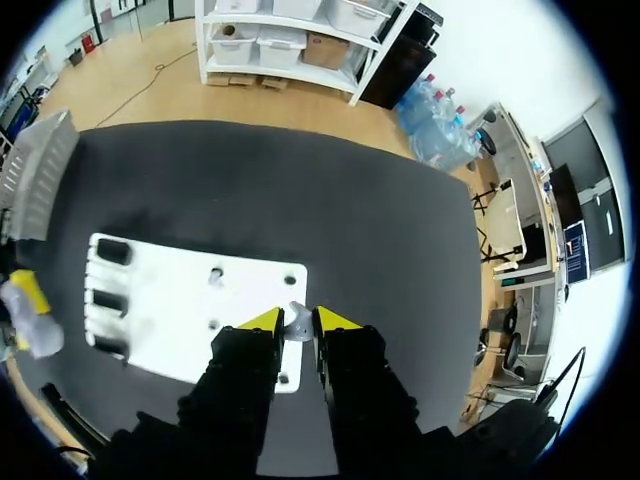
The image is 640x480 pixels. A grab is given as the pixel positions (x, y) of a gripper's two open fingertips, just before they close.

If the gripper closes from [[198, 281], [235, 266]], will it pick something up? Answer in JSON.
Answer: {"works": true}

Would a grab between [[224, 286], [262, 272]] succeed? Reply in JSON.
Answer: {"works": false, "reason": "misses"}

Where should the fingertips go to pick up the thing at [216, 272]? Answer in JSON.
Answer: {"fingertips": [[204, 276], [228, 270]]}

